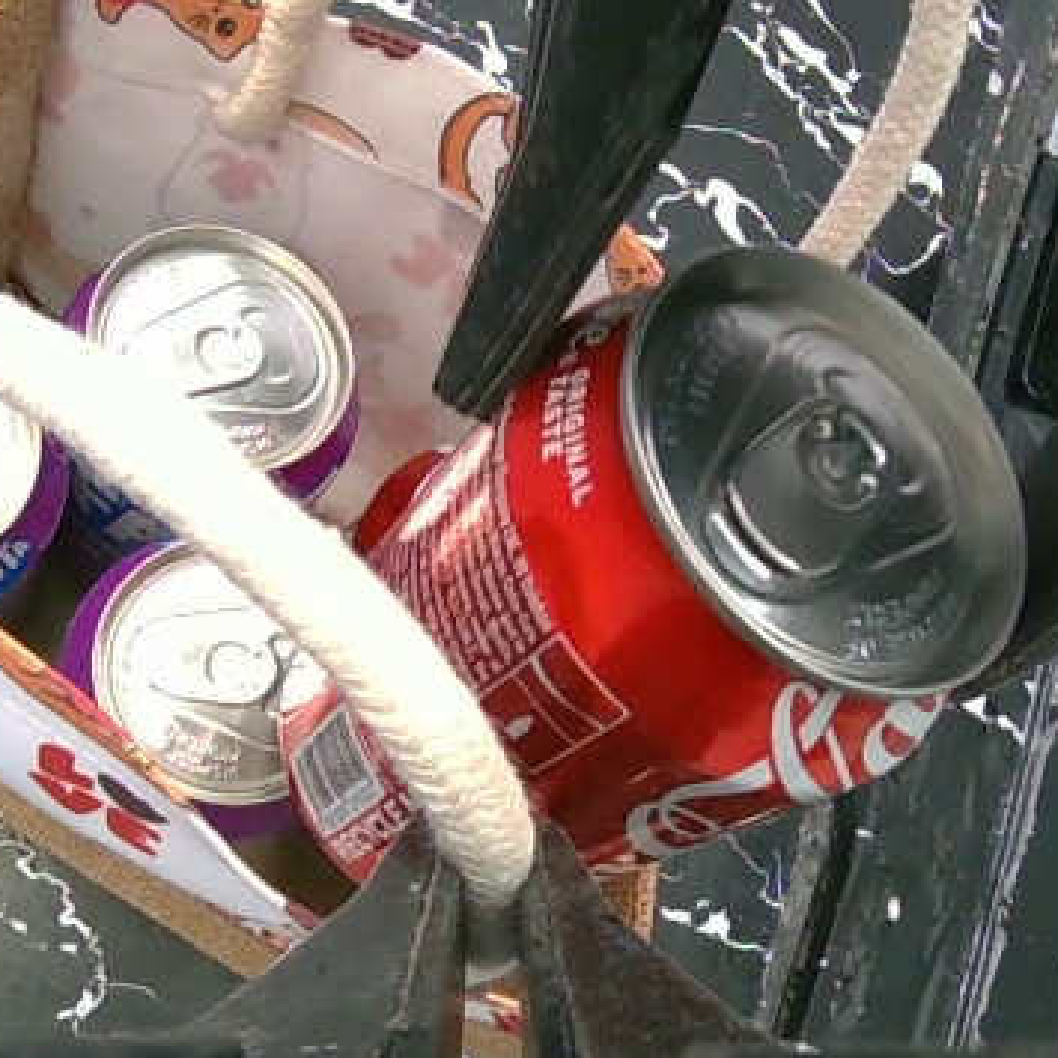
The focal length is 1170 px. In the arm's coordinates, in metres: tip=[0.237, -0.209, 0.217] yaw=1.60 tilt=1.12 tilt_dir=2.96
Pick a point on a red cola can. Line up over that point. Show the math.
Red cola can: at (722, 552)
Going straight down, the gripper lands at: (308, 878)
Offset right in the picture ≈ 0.006 m
Offset up in the picture ≈ 0.026 m
Picture right, in the arm's axes = (cos(yaw), sin(yaw)) = (cos(1.60), sin(1.60)) = (-0.029, 1.000)
Picture up, in the arm's axes = (-sin(yaw), cos(yaw)) = (-1.000, -0.029)
Move = offset right × picture right + offset up × picture up = 0.006 × (-0.029, 1.000) + 0.026 × (-1.000, -0.029) = (-0.026, 0.005) m
Target = tip + move = (0.237, -0.209) + (-0.026, 0.005) = (0.211, -0.204) m
Distance to move = √((-0.026)² + 0.005²) = 0.026 m
Lined up before the move (within 0.02 m)? 0.026 ≥ 0.02, so no
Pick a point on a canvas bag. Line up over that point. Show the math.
Canvas bag: at (46, 135)
Going straight down, the gripper lands at: (308, 878)
Offset right in the picture ≈ -0.064 m
Offset up in the picture ≈ 0.156 m
Picture right, in the arm's axes = (cos(yaw), sin(yaw)) = (cos(1.60), sin(1.60)) = (-0.029, 1.000)
Picture up, in the arm's axes = (-sin(yaw), cos(yaw)) = (-1.000, -0.029)
Move = offset right × picture right + offset up × picture up = -0.064 × (-0.029, 1.000) + 0.156 × (-1.000, -0.029) = (-0.154, -0.069) m
Target = tip + move = (0.237, -0.209) + (-0.154, -0.069) = (0.083, -0.278) m
Distance to move = √((-0.154)² + (-0.069)²) = 0.169 m
Lined up before the move (within 0.02 m)? 0.169 ≥ 0.02, so no
